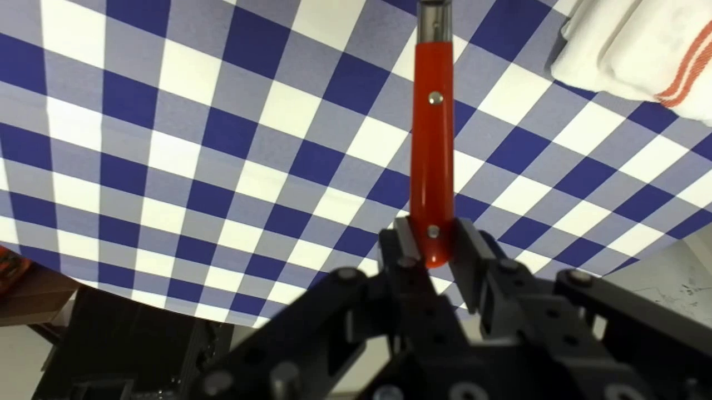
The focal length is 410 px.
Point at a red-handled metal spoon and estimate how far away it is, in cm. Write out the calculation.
Position in the image: (433, 144)
Opposite edges: (411, 134), (453, 134)
Apparent size = 453 - 411 = 42 px
Actual size: about 1.6 cm
Depth = focal length * actual size / apparent size = 410 * 1.6 / 42 = 15.6 cm
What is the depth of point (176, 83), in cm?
32.1
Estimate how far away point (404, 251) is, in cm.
13.8
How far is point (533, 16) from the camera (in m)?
0.286
